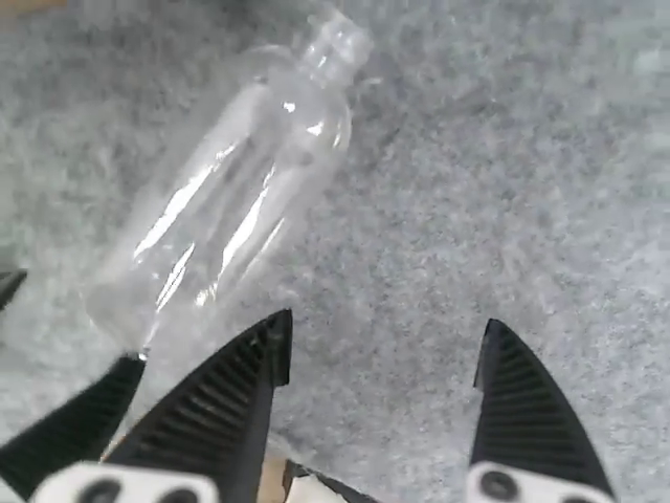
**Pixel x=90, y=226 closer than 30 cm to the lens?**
Yes

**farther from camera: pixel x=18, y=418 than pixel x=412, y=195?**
Yes

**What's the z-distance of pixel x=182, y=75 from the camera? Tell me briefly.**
Around 15.1 cm.

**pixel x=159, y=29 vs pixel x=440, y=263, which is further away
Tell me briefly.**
Pixel x=440, y=263.

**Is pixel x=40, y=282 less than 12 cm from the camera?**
No

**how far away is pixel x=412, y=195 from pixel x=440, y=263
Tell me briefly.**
Best guess: 2.8 cm.

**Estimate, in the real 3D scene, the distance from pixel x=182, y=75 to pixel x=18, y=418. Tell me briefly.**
Roughly 16.4 cm.

